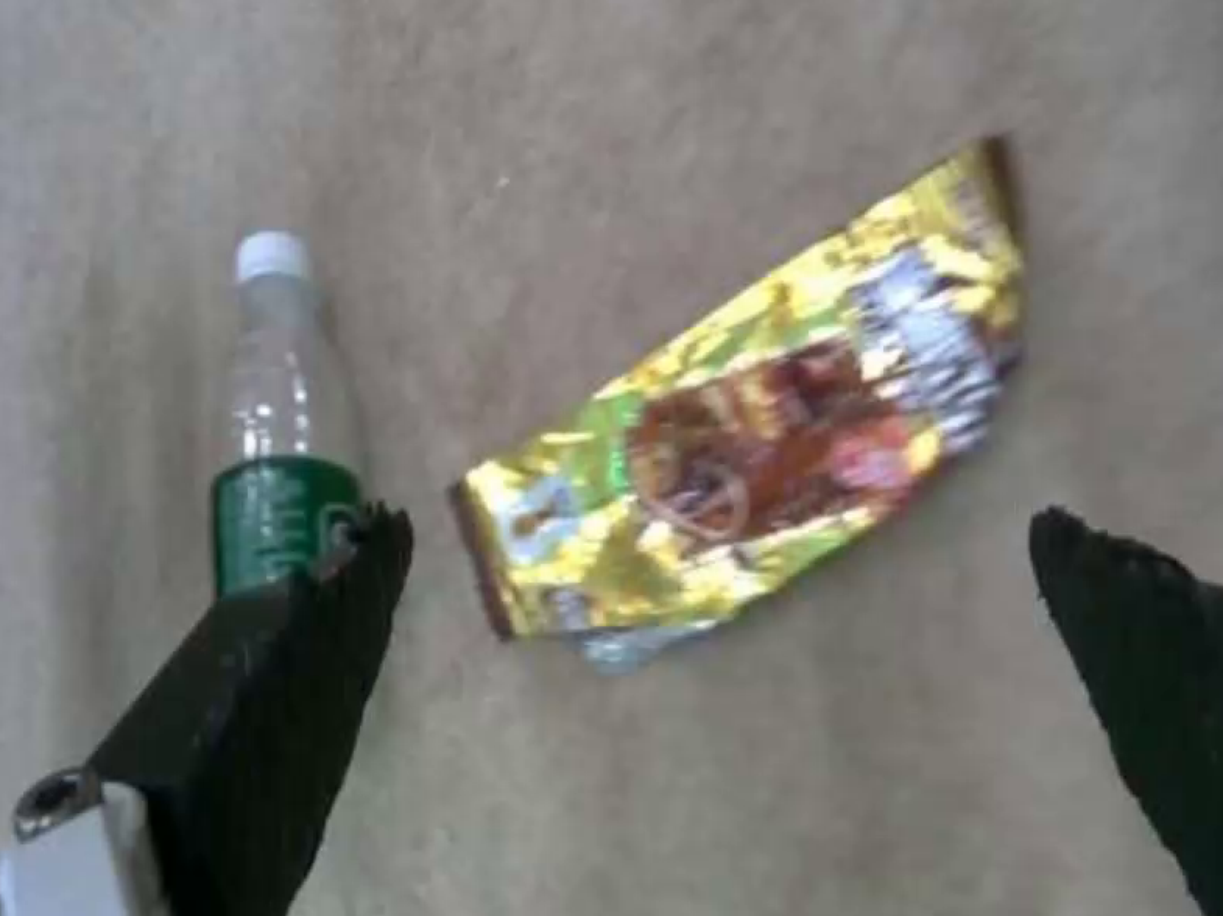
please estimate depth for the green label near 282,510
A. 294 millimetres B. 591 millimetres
A

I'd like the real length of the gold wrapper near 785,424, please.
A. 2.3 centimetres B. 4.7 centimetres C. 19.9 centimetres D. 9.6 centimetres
C

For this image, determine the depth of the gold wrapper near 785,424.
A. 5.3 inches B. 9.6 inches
B

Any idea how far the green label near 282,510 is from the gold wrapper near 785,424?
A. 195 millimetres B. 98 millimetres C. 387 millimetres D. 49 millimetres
A

